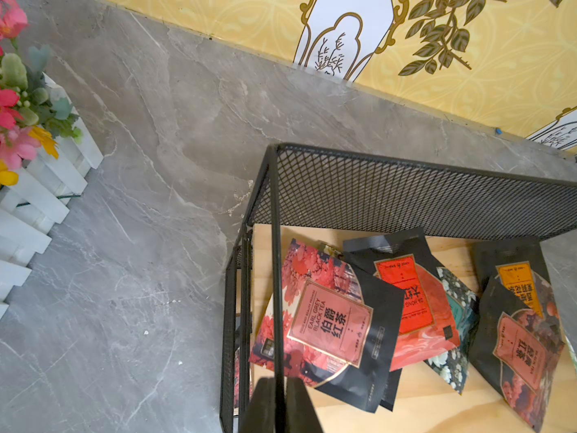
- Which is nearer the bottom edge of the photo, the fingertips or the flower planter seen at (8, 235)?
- the fingertips
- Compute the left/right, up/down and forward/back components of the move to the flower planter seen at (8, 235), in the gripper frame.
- left by 24.5 centimetres, down by 2.4 centimetres, forward by 16.2 centimetres
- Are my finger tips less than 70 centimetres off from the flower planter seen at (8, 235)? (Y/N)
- Y
